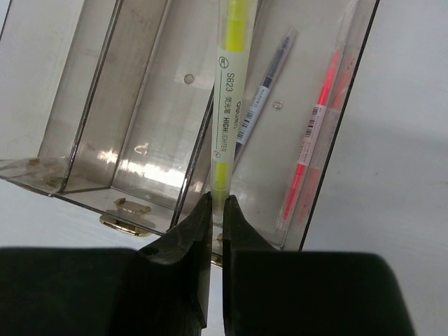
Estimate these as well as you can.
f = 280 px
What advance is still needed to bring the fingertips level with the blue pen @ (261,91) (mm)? Still 110 mm.
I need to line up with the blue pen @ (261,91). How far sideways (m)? Best guess: 0.031 m to the right.
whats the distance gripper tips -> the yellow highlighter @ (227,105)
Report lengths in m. The yellow highlighter @ (227,105) is 0.065 m away.
